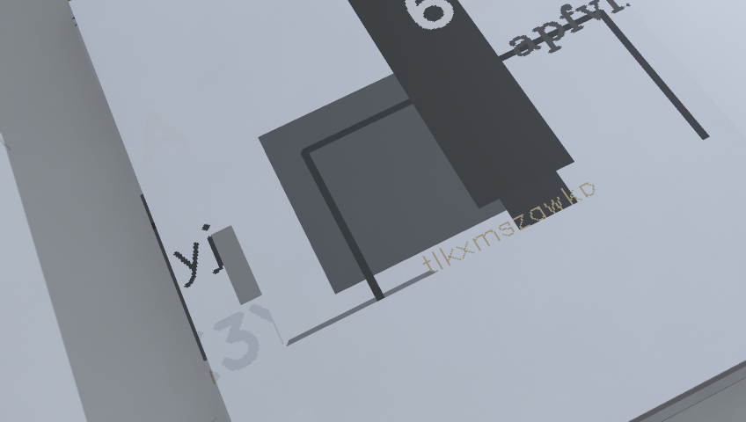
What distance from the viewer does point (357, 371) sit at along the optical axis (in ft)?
0.620

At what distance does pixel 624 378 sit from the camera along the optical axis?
0.180 meters

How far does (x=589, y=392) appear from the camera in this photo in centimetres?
18.0

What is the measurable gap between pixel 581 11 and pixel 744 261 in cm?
7.7

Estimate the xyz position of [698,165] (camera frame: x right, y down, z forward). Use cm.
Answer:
(7.3, -1.0, 20.1)

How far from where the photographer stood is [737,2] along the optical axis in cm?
24.3

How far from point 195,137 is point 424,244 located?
0.219 ft

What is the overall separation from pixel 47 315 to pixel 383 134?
3.83 inches

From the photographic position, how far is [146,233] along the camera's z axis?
0.770 feet

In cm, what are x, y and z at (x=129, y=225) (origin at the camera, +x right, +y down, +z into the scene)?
(-6.5, 0.4, 23.7)

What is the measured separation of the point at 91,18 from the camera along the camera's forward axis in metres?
0.251

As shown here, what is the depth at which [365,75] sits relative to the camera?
0.227 m

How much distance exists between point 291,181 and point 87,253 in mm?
62

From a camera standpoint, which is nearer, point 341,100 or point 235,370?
point 235,370

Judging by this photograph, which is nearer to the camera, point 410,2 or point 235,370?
point 235,370

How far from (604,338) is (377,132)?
73 millimetres

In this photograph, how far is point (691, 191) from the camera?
19.8 cm

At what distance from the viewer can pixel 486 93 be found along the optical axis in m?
0.219

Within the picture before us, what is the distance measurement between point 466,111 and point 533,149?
0.064 ft

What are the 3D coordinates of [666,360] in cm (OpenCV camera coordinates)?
(6.0, 3.0, 18.1)
